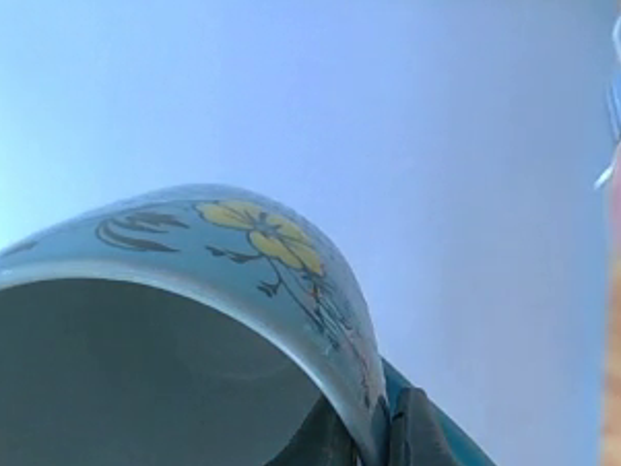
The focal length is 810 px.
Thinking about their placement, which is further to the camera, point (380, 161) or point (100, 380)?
point (380, 161)

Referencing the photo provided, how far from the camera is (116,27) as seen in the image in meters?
0.841

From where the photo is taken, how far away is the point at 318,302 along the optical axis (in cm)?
12.8

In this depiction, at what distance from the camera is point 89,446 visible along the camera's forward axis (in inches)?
6.31

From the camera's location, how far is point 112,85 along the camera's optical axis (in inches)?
33.20

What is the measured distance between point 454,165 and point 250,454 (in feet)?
2.366

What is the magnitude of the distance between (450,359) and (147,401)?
28.70 inches

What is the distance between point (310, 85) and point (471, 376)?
0.357 meters

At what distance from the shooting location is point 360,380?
0.121m

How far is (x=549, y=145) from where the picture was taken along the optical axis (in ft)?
2.833

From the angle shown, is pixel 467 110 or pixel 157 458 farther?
pixel 467 110

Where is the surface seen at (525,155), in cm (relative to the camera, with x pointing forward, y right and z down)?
(86.3, 23.4, -8.4)

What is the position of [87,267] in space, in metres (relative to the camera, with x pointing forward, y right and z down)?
(0.111, -0.029, 0.005)

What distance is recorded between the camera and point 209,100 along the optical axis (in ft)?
2.783

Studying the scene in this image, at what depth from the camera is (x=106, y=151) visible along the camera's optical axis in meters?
0.845

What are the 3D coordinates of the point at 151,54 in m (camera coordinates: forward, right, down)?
(0.844, -0.155, -0.177)

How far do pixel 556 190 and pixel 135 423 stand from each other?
0.767m

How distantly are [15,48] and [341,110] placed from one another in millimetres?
322

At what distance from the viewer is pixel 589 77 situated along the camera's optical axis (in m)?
0.863

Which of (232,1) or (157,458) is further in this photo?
(232,1)

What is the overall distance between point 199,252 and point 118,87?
75.7cm
